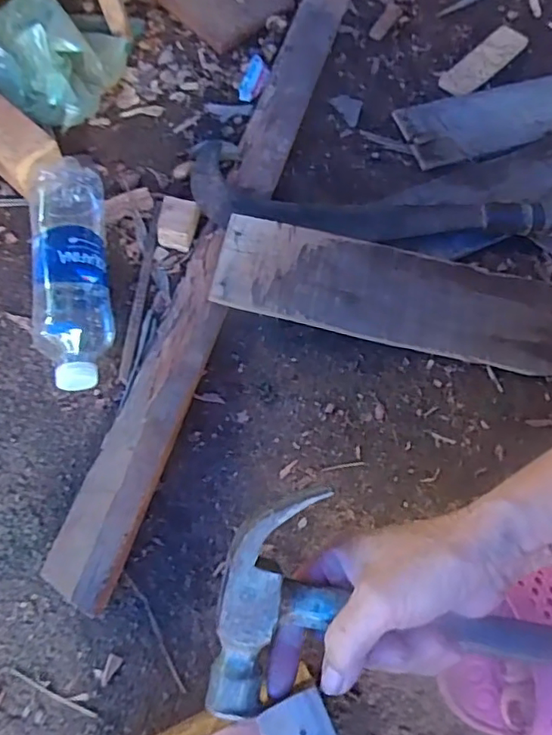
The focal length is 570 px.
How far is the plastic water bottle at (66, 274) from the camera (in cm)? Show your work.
Opposite edges: (69, 157), (75, 391)
Real size: about 20.5 cm
Size in the image = sqrt((75 - 69)^2 + (391 - 157)^2) = 234 px
Distance from the camera = focal length * real size / size in the image = 570 * 20.5 / 234 = 49.9 cm
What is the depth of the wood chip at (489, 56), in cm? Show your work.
Opposite edges: (447, 92), (519, 32)
Real size: about 10.6 cm
Size in the image = sqrt((519 - 447)^2 + (92 - 32)^2) = 94 px
Distance from the camera = focal length * real size / size in the image = 570 * 10.6 / 94 = 64.3 cm
